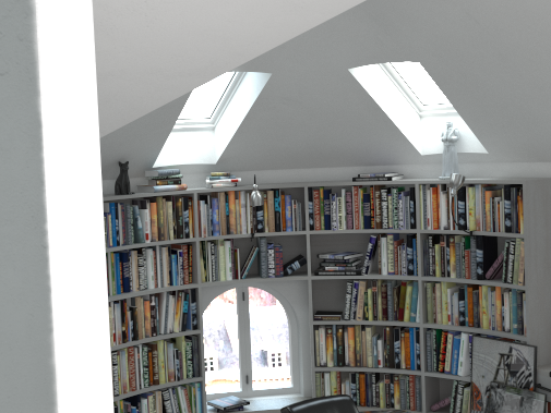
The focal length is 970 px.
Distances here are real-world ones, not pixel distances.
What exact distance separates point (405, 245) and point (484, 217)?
731 millimetres

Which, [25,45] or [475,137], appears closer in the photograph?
[25,45]

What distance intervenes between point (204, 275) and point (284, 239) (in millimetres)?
828

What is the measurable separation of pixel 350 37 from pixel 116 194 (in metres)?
2.20

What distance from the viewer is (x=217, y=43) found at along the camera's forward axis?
395cm

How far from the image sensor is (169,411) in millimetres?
7787

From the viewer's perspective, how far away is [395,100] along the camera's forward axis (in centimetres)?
765

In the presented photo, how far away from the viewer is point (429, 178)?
26.5ft

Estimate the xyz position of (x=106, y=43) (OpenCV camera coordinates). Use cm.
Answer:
(-66, -64, 372)

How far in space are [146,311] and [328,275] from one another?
5.09 feet

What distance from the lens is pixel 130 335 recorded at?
752cm

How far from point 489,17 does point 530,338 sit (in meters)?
2.60

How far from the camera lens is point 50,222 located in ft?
8.44

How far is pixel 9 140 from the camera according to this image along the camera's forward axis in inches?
98.8

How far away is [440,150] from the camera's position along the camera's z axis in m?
7.90

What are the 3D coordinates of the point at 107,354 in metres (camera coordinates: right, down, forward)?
(-0.47, 0.41, 2.66)

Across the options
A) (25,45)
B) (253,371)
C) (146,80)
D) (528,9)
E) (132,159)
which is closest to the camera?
(25,45)

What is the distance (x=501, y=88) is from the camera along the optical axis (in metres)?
6.57

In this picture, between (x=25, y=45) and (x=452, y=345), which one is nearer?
(x=25, y=45)

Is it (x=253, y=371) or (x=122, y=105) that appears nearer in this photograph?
(x=122, y=105)

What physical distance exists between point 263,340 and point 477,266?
91.8 ft

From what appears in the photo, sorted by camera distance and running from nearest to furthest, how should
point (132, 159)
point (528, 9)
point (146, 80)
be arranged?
point (146, 80), point (528, 9), point (132, 159)

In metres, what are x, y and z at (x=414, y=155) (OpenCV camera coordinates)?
(1.12, -0.42, 8.02)
